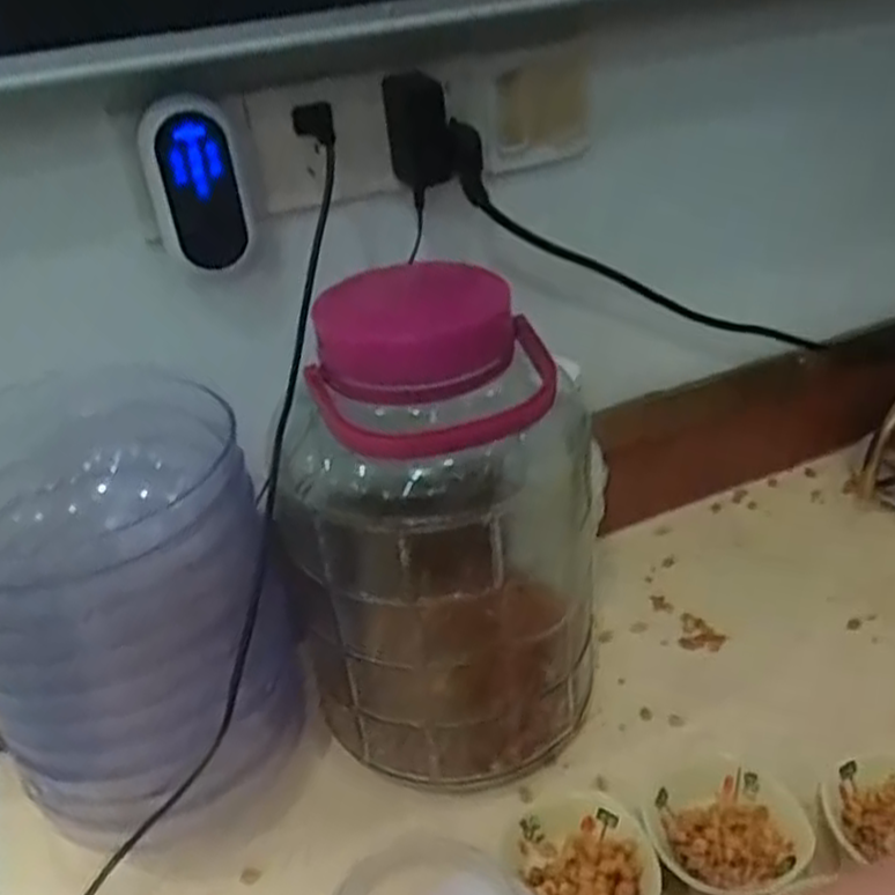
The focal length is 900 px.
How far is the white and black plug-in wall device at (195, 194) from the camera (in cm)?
58.1
